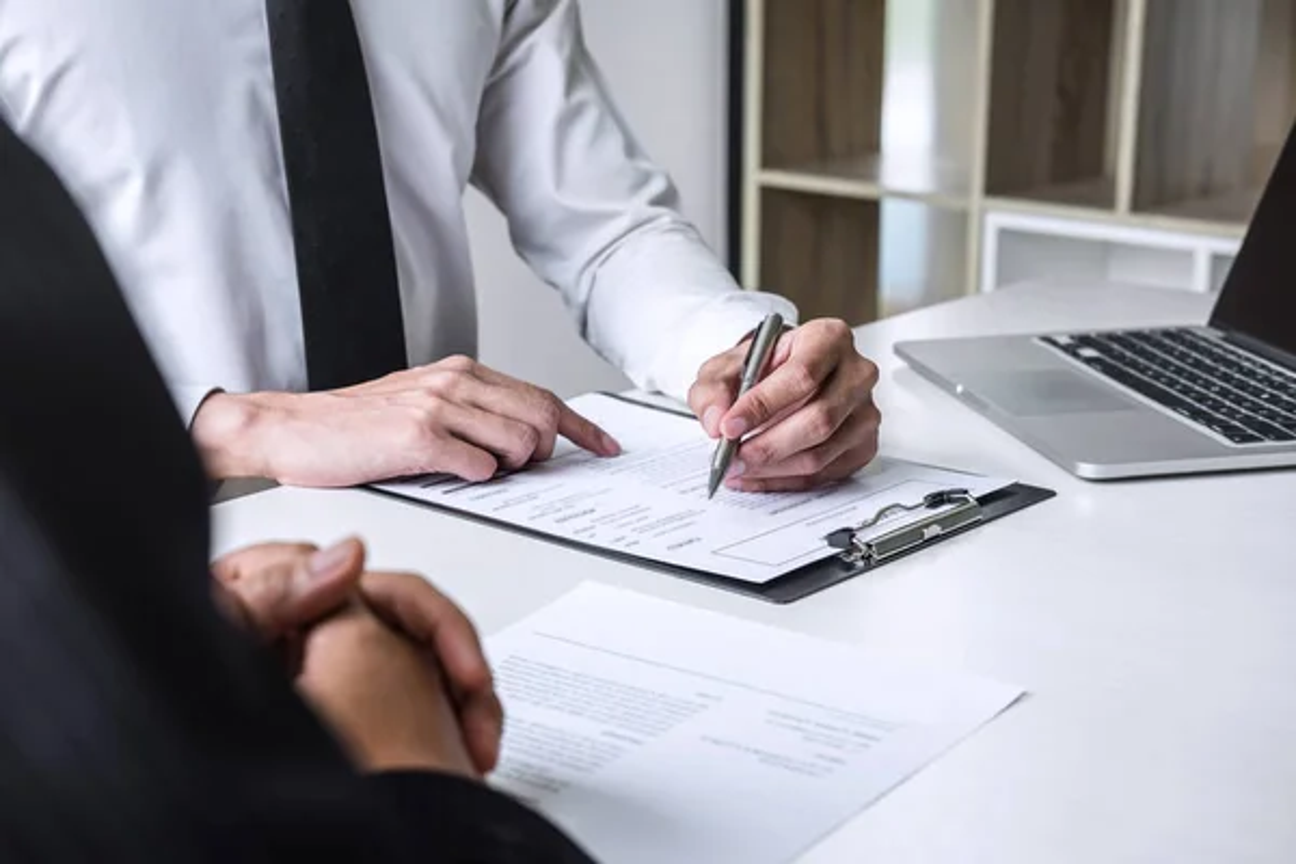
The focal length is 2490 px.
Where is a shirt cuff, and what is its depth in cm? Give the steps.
Location: (716, 335)
Endpoints: (651, 387), (776, 294)
Span in the image = sqrt((776 - 651)^2 + (387 - 294)^2) = 156 px
Actual span: about 10.0 cm
Depth = focal length * actual span / span in the image = 2490 * 10.0 / 156 = 159.6 cm
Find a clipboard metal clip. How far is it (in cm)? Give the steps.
Location: (910, 532)
Endpoints: (832, 547), (979, 504)
Span in the image = sqrt((979 - 832)^2 + (547 - 504)^2) = 153 px
Actual span: about 8.0 cm
Depth = focal length * actual span / span in the image = 2490 * 8.0 / 153 = 130.2 cm
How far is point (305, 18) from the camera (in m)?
1.611
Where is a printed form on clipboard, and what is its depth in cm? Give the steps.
Location: (681, 506)
Endpoints: (383, 484), (1009, 484)
Span in the image = 1009 - 383 = 626 px
Actual span: about 34.1 cm
Depth = focal length * actual span / span in the image = 2490 * 34.1 / 626 = 135.6 cm
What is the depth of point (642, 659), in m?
1.154
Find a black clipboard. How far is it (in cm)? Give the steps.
Location: (802, 575)
Endpoints: (374, 491), (1048, 497)
Span in the image = sqrt((1048 - 374)^2 + (497 - 491)^2) = 674 px
Actual span: about 34.2 cm
Depth = focal length * actual span / span in the image = 2490 * 34.2 / 674 = 126.3 cm
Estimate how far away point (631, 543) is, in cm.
129.0
